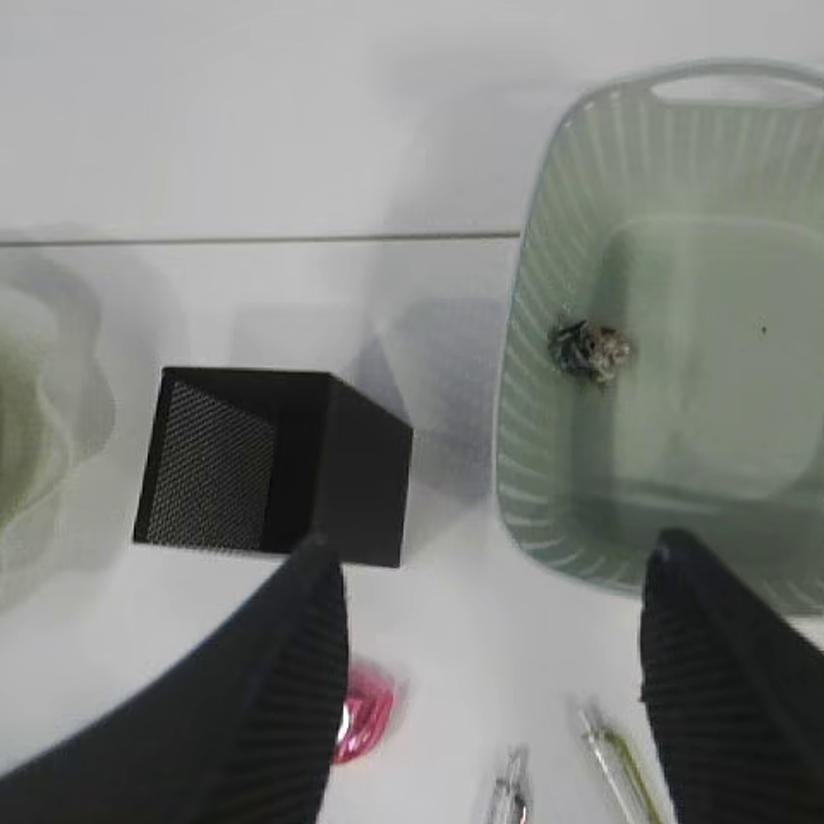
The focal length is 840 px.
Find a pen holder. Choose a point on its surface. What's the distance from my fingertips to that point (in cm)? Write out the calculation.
Where the fingertips would meet: at (487, 556), depth: about 12.1 cm
Pen holder: at (265, 459), depth: about 40.8 cm
Ahead = object depth - fingertip depth = 40.8 - 12.1 = 28.7 cm
Right of the fingertips: about -11.0 cm
Down from the fingertips: about 1.3 cm
Straight-line distance = sqrt(ahead^2 + right^2 + down^2) = sqrt(28.7^2 + (-11.0)^2 + 1.3^2) = 30.8 cm
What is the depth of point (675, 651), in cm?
10.2
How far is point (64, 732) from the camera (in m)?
0.416
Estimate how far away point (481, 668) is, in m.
0.383
